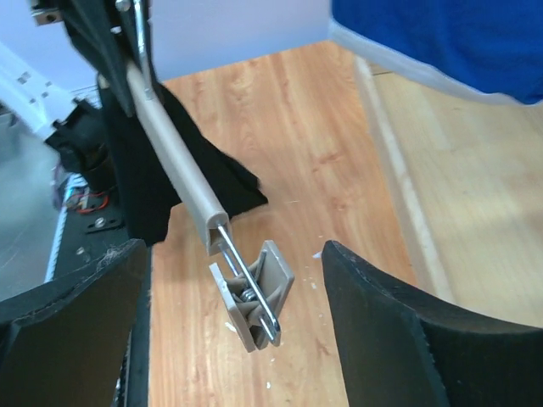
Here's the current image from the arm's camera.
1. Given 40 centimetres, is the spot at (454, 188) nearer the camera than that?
no
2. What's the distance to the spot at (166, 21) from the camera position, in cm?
The camera is 70.9 centimetres from the spot at (166, 21).
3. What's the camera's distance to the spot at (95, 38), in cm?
Maybe 22.2 centimetres.
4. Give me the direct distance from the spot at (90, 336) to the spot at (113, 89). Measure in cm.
Estimated: 18.4 centimetres.
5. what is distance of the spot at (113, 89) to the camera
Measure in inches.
Close to 9.1 inches.
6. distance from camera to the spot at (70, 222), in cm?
Roughly 56.1 centimetres.
